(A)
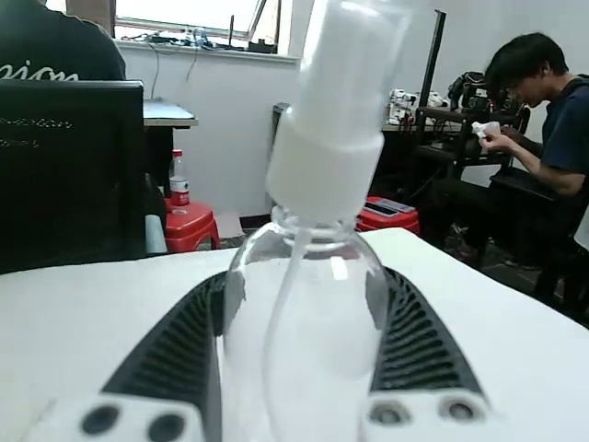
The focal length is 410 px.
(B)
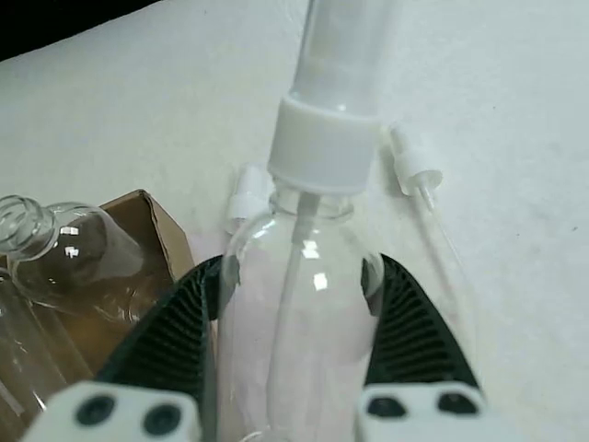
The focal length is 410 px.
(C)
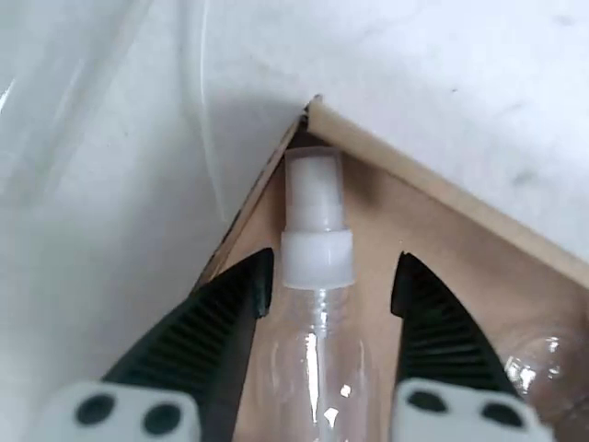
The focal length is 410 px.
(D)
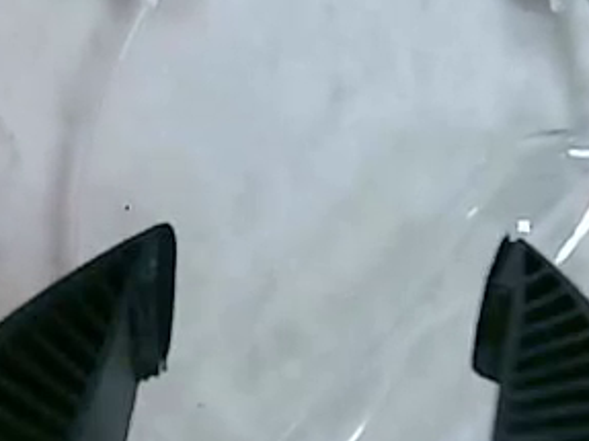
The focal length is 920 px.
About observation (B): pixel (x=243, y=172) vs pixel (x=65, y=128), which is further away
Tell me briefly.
Probably pixel (x=65, y=128).

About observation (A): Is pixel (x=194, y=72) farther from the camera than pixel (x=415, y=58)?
No

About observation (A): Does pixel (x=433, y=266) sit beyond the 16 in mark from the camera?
Yes

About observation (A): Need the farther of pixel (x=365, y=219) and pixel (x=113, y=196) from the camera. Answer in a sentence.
That's pixel (x=365, y=219).

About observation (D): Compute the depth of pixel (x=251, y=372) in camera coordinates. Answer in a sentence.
Its depth is about 8.1 in.

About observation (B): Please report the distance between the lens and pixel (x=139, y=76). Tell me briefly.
Around 13.6 in.

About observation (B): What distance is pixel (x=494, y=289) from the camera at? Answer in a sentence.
I'd estimate 8.4 in.

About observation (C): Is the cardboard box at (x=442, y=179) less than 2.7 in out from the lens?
No

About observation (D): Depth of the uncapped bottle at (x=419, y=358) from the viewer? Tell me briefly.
8.3 in, roughly.

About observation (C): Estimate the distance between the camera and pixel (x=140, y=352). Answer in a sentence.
Pixel (x=140, y=352) sits about 3.6 in away.

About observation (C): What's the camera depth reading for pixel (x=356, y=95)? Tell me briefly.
Somewhere near 6.0 in.

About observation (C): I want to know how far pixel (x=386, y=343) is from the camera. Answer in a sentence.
The camera is 6.8 in from pixel (x=386, y=343).

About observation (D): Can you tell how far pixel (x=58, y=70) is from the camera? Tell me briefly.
8.8 in from the camera.

